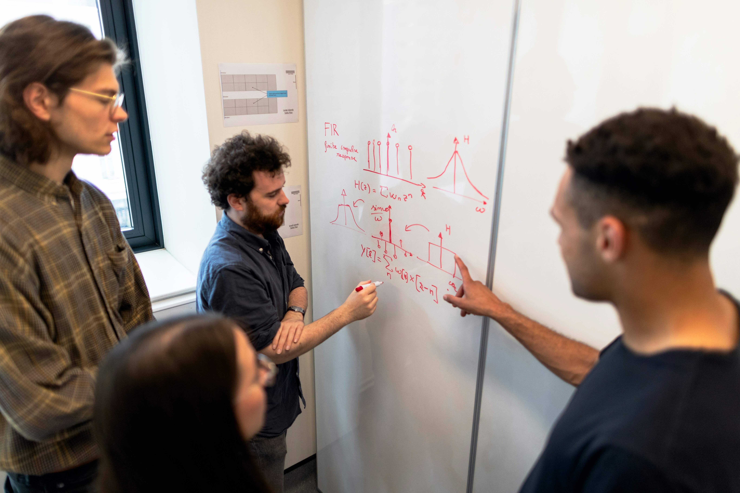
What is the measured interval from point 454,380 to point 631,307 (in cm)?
80

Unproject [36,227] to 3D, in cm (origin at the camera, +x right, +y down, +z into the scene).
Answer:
(-70, -4, 96)

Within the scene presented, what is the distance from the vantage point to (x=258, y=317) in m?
1.28

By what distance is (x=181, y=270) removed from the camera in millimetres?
2020

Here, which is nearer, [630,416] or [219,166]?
[630,416]

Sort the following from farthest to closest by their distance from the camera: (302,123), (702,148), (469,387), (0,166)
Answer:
(302,123)
(469,387)
(0,166)
(702,148)

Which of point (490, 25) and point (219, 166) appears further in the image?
point (219, 166)

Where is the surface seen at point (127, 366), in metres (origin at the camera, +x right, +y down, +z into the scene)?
(-0.33, 0.16, 0.62)

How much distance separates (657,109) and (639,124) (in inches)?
2.1

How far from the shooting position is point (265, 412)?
1.06 meters

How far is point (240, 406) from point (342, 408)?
4.37ft

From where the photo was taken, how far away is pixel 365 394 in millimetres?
1751

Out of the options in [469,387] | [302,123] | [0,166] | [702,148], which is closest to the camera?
[702,148]

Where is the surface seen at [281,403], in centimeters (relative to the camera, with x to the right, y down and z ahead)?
(-29, 51, 149)

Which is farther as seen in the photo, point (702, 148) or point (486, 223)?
point (486, 223)

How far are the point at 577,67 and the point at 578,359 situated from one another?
60cm

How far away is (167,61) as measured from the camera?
1.78 m

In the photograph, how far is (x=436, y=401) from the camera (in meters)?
1.43

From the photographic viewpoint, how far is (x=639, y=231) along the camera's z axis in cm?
57

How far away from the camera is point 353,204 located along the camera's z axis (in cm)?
159

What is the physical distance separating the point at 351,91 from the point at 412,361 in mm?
897

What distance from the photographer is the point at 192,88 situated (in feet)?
5.47

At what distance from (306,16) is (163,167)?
0.93m
